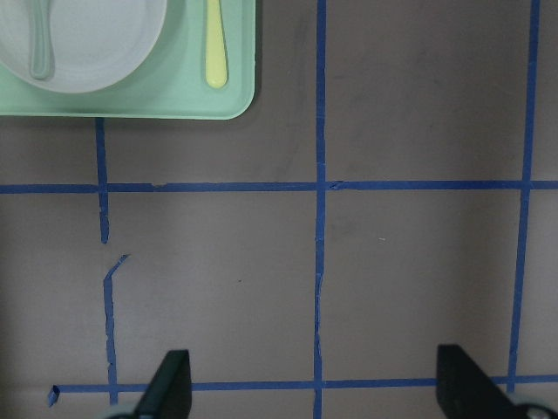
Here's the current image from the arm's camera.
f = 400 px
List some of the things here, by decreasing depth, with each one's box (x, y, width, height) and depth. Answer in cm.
- light green tray: [0, 0, 256, 120]; 43.9 cm
- yellow plastic utensil: [206, 0, 22, 88]; 43.6 cm
- white plate: [0, 0, 167, 93]; 43.1 cm
- pale green plastic utensil: [30, 0, 22, 79]; 42.8 cm

